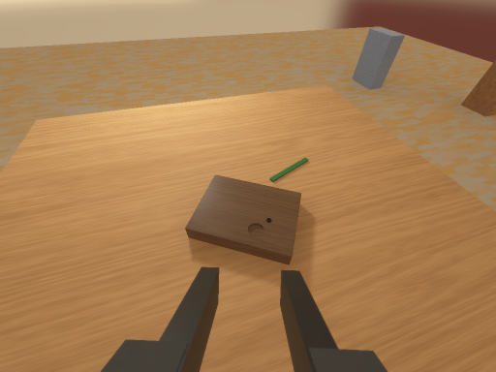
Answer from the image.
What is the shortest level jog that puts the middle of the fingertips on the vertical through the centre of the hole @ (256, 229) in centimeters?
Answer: ~17.7 cm
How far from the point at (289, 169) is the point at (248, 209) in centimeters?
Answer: ~19.8 cm
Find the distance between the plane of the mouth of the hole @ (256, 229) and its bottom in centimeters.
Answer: ~0.7 cm
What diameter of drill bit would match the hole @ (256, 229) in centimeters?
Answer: ~3.1 cm
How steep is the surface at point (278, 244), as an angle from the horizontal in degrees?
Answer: ~0°
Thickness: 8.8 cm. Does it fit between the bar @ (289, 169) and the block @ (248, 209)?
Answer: no
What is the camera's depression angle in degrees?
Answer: ~47°
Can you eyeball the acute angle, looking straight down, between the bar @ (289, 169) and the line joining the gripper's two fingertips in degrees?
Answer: ~41°
